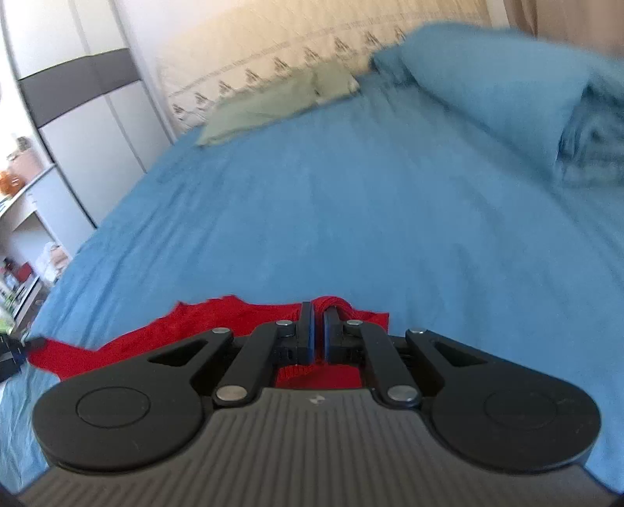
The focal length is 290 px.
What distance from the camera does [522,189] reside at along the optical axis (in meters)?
0.370

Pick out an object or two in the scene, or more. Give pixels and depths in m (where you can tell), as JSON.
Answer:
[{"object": "wardrobe", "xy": [85, 109]}, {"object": "green pillow", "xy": [273, 105], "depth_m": 1.001}, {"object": "folded blue blanket", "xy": [526, 101], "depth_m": 0.329}]

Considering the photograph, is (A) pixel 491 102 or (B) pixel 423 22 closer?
(A) pixel 491 102

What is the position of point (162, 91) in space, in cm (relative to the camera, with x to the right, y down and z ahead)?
(-86.6, -86.5, 126.5)

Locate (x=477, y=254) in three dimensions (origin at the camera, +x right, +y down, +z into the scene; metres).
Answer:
(0.200, 0.010, 0.325)

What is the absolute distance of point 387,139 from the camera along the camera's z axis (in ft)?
2.178

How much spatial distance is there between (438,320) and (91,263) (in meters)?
0.821

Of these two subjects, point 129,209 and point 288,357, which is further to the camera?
point 129,209

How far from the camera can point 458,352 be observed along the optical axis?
0.075 meters

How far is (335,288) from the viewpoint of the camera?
0.360 m

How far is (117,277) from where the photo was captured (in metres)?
0.542

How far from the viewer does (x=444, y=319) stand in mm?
278

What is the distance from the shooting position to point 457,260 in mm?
331

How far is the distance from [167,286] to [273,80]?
113.6cm

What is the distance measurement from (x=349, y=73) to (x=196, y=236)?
3.189 ft

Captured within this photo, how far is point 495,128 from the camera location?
17.27 inches

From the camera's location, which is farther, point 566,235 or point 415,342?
point 566,235

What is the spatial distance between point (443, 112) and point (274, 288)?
0.634 m
